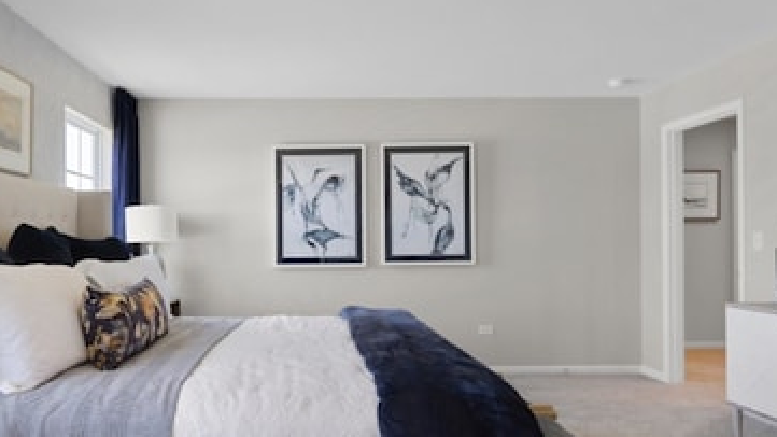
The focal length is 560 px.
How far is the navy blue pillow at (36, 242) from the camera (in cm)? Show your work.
Opposite edges: (6, 249), (70, 250)
True span ≈ 28.7 cm
Span in pixels = √((70 − 6)² + (250 − 249)²) = 64 px
Depth = focal length × true span / span in pixels = 560 × 28.7 / 64 = 251.1 cm
